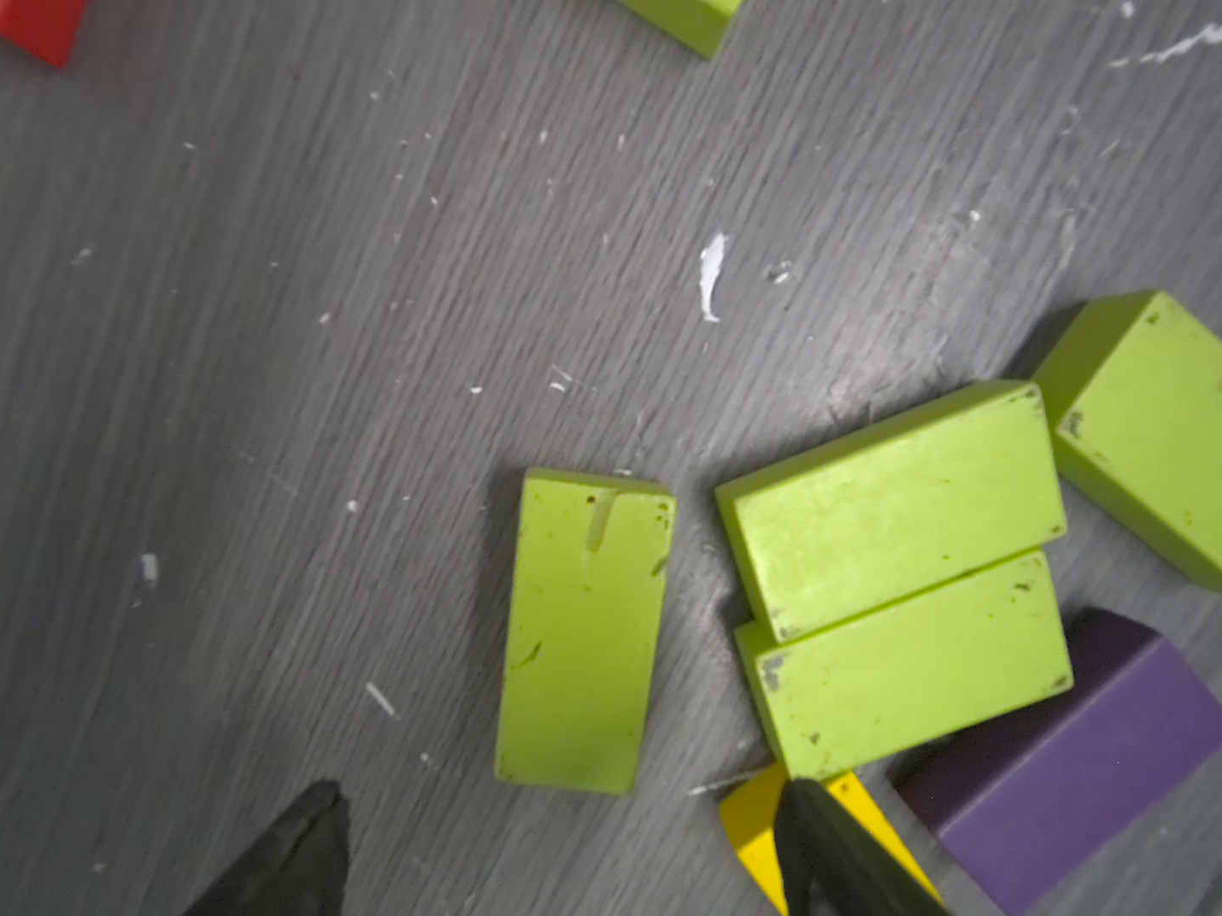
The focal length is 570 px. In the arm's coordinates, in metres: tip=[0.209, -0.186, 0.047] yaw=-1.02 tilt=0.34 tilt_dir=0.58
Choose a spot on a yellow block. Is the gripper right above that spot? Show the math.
Yellow block: pixel (754, 833)
Going straight down, the gripper lands at: (556, 747)
Offset right in the image ≈ 0.042 m
Offset up in the image ≈ -0.020 m
Image right, in the arm's axes = (cos(yaw), sin(yaw)) = (cos(-1.02), sin(-1.02)) = (0.523, -0.852)
Image up, in the arm's axes = (-sin(yaw), cos(yaw)) = (0.852, 0.523)
Move = offset right × image right + offset up × image up = 0.042 × (0.523, -0.852) + (-0.020) × (0.852, 0.523) = (0.005, -0.046) m
Target = tip + move = (0.209, -0.186) + (0.005, -0.046) = (0.214, -0.232) m
Length of the move = √(0.005² + (-0.046)²) = 0.046 m
Lined up (within 0.02 m)? 0.046 ≥ 0.02, so no
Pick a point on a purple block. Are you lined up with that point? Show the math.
Purple block: pixel (1075, 761)
Going straight down, the gripper lands at: (556, 747)
Offset right in the image ≈ 0.108 m
Offset up in the image ≈ -0.005 m
Image right, in the arm's axes = (cos(yaw), sin(yaw)) = (cos(-1.02), sin(-1.02)) = (0.523, -0.852)
Image up, in the arm's axes = (-sin(yaw), cos(yaw)) = (0.852, 0.523)
Move = offset right × image right + offset up × image up = 0.108 × (0.523, -0.852) + (-0.005) × (0.852, 0.523) = (0.052, -0.095) m
Target = tip + move = (0.209, -0.186) + (0.052, -0.095) = (0.261, -0.281) m
Length of the move = √(0.052² + (-0.095)²) = 0.108 m
Lined up (within 0.02 m)? 0.108 ≥ 0.02, so no
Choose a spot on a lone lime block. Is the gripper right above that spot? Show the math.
Lone lime block: pixel (584, 631)
Going straight down, the gripper lands at: (556, 747)
Offset right in the image ≈ 0.006 m
Offset up in the image ≈ 0.023 m
Image right, in the arm's axes = (cos(yaw), sin(yaw)) = (cos(-1.02), sin(-1.02)) = (0.523, -0.852)
Image up, in the arm's axes = (-sin(yaw), cos(yaw)) = (0.852, 0.523)
Move = offset right × image right + offset up × image up = 0.006 × (0.523, -0.852) + 0.023 × (0.852, 0.523) = (0.023, 0.007) m
Target = tip + move = (0.209, -0.186) + (0.023, 0.007) = (0.232, -0.179) m
Length of the move = √(0.023² + 0.007²) = 0.024 m
Lined up (within 0.02 m)? 0.024 ≥ 0.02, so no
